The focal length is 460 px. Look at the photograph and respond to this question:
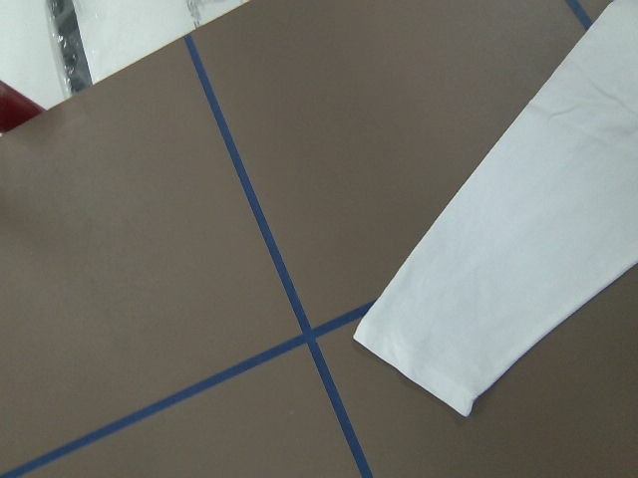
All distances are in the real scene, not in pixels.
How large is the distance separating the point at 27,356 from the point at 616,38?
2.386ft

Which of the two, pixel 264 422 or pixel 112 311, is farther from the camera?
pixel 112 311

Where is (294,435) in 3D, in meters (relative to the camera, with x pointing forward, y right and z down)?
(0.454, -0.024, 0.190)

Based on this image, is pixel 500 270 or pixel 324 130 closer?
pixel 500 270

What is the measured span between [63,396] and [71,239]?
179 mm

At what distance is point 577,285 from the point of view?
434 millimetres

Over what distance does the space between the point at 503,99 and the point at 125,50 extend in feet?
1.766

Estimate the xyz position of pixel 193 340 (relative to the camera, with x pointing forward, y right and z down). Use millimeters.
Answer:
(494, -134, 105)

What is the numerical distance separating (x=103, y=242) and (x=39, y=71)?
0.347m

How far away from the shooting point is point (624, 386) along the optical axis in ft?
1.344

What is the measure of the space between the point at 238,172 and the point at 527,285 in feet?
1.066

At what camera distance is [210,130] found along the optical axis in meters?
0.544

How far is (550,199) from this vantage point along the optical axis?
455 mm

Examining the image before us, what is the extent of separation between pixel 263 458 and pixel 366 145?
1.109 ft

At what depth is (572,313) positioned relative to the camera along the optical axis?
0.430m

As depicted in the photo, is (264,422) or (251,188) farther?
(251,188)

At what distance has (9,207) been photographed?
22.66 inches

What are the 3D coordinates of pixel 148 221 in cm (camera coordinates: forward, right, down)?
(53.4, -19.8, -2.3)

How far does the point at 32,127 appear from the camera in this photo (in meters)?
0.595

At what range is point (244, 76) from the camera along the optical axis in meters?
0.551

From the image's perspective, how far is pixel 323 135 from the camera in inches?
20.31
